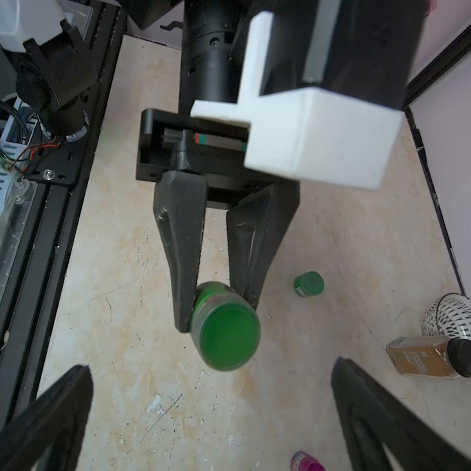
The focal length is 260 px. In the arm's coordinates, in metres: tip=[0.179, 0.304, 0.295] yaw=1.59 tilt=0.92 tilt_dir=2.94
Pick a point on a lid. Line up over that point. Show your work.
Lid: pixel (464, 354)
Where the gripper would land: (152, 362)
Error right in the image ≈ 0.387 m
Error up in the image ≈ 0.013 m
Image right, in the arm's axes = (cos(yaw), sin(yaw)) = (cos(1.59), sin(1.59)) = (-0.019, 1.000)
Image up, in the arm's axes = (-sin(yaw), cos(yaw)) = (-1.000, -0.019)
Move = error right * image right + error up * image up = 0.387 * (-0.019, 1.000) + 0.013 * (-1.000, -0.019) = (-0.020, 0.387) m
New position = tip + move = (0.179, 0.304) + (-0.020, 0.387) = (0.159, 0.691) m
Length of the move = sqrt((-0.020)^2 + 0.387^2) = 0.388 m
Already lined up (within 0.02 m)? 0.388 >= 0.02, so no
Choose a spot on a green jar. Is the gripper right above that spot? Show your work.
Green jar: pixel (226, 331)
Where the gripper would land: (152, 362)
Error right in the image ≈ 0.014 m
Error up in the image ≈ 0.017 m
Image right, in the arm's axes = (cos(yaw), sin(yaw)) = (cos(1.59), sin(1.59)) = (-0.019, 1.000)
Image up, in the arm's axes = (-sin(yaw), cos(yaw)) = (-1.000, -0.019)
Move = error right * image right + error up * image up = 0.014 * (-0.019, 1.000) + 0.017 * (-1.000, -0.019) = (-0.017, 0.014) m
New position = tip + move = (0.179, 0.304) + (-0.017, 0.014) = (0.162, 0.318) m
Length of the move = sqrt((-0.017)^2 + 0.014^2) = 0.022 m
Lined up (within 0.02 m)? 0.022 >= 0.02, so no
